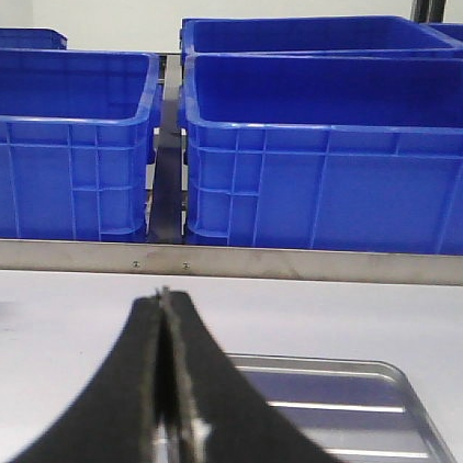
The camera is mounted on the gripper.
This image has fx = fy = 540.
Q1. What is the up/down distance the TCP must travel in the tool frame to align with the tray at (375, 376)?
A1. down: 22.3cm

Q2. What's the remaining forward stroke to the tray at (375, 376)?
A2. about 25.7cm

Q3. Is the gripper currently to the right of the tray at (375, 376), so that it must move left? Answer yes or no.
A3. no

